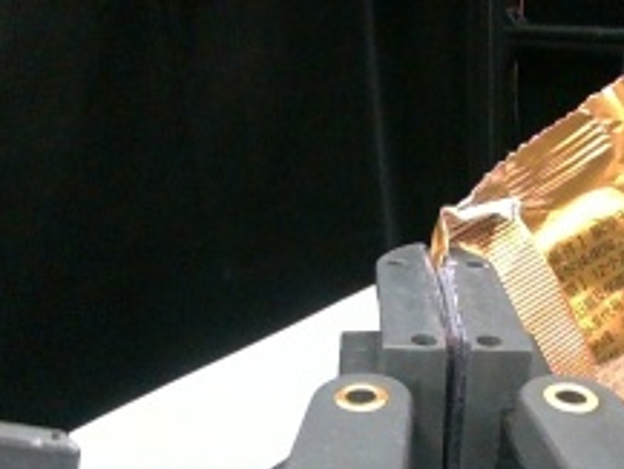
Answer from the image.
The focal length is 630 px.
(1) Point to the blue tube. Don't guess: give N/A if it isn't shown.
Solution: N/A
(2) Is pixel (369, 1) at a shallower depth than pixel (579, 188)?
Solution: nope
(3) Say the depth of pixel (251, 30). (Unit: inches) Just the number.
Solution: 45.5
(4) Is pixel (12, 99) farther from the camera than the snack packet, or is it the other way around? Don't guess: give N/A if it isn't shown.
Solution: pixel (12, 99)
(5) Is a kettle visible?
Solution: nope
